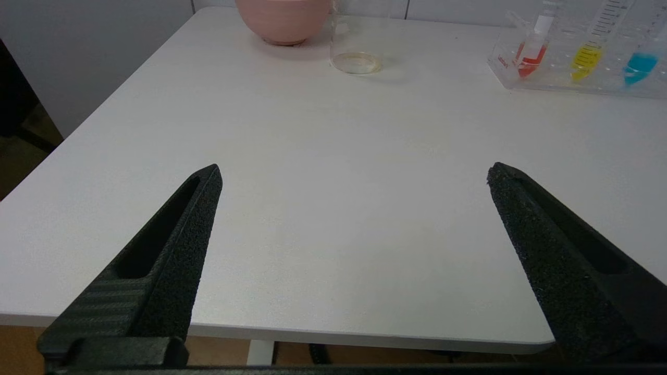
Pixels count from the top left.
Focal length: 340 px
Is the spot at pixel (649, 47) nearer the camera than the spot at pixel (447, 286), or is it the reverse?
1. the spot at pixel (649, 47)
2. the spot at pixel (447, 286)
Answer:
2. the spot at pixel (447, 286)
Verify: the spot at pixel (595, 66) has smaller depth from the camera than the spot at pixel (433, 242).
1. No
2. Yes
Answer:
1. No
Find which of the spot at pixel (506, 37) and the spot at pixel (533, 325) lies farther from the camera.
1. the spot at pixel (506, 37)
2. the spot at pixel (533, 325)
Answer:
1. the spot at pixel (506, 37)
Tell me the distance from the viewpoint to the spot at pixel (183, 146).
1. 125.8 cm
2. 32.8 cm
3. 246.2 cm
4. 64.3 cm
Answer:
2. 32.8 cm
